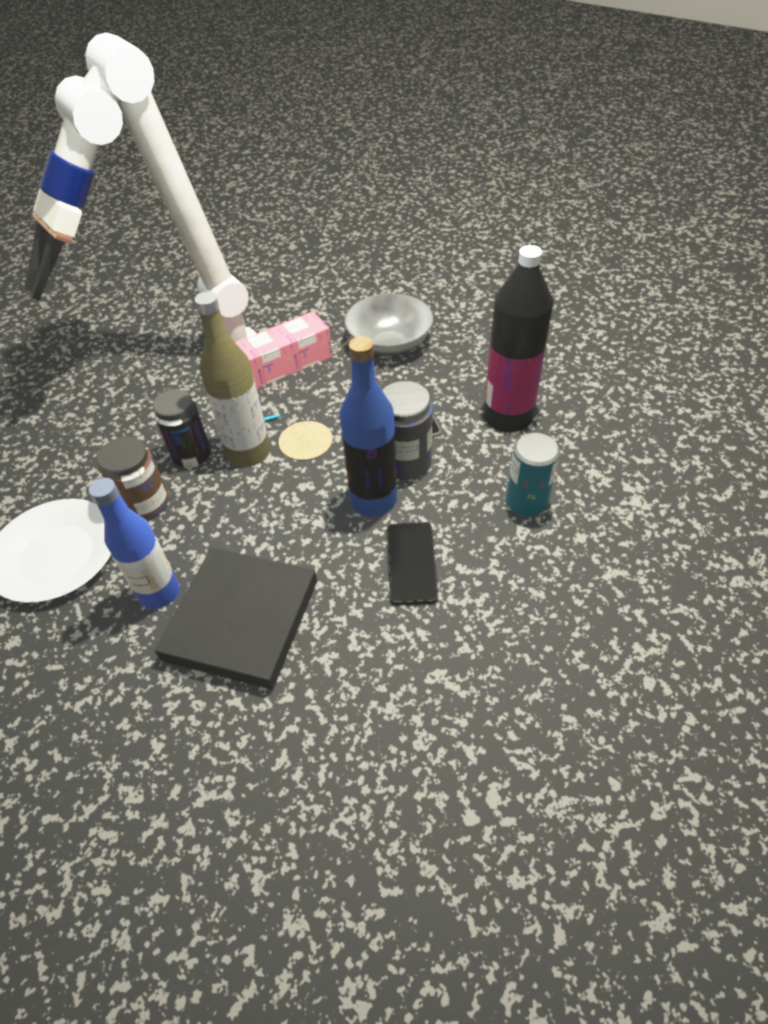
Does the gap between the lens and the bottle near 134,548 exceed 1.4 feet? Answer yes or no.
yes
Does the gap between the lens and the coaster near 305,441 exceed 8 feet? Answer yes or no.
no
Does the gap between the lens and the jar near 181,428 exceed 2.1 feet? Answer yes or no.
yes
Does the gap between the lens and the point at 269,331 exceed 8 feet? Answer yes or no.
no
